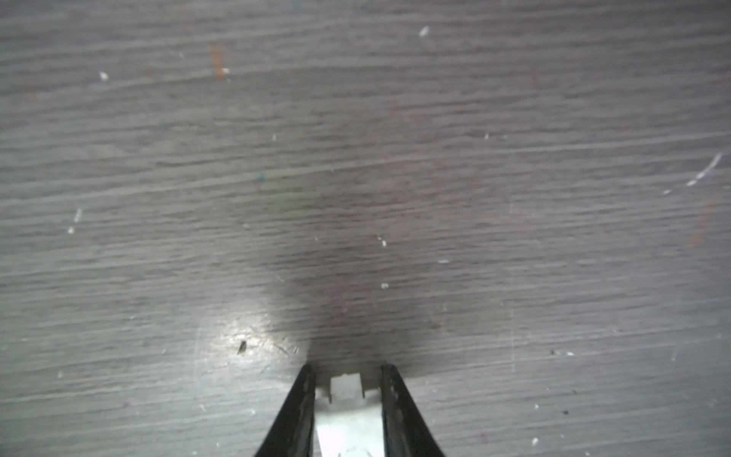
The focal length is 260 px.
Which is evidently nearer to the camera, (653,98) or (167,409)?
(653,98)

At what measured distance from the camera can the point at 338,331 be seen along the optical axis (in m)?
0.094

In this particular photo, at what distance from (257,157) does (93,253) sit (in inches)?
2.43

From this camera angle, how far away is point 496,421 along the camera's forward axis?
0.352 ft

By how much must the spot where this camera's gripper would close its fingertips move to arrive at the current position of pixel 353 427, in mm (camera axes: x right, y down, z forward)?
(2, 15, -3)

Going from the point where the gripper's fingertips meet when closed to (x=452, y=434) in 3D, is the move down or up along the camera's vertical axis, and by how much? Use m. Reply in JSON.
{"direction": "down", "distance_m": 0.030}

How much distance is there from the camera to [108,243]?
0.270 feet

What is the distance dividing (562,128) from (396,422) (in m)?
0.094

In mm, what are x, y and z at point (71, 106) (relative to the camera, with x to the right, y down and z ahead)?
(-78, -33, 72)

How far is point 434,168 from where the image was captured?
0.264ft

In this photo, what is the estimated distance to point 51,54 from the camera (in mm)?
69

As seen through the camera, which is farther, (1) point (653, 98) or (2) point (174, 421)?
(2) point (174, 421)

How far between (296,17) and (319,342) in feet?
0.315

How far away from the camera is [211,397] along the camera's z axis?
98 millimetres

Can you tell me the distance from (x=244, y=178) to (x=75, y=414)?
11.1 centimetres

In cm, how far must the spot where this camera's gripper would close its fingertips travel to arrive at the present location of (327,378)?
0.9

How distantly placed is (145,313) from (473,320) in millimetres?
117

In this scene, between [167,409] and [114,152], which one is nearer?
[114,152]

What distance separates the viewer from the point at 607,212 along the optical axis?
87mm

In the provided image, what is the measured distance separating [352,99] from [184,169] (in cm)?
5.4

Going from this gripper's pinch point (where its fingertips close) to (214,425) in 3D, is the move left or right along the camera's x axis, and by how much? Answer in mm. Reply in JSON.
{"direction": "left", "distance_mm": 53}

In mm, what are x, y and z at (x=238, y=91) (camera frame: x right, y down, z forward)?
(-32, -37, 73)

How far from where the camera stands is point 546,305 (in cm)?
9.4

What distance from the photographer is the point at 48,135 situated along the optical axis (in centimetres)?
7.4

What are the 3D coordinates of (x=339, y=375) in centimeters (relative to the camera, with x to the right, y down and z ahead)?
(-0.4, 5.2, 9.8)
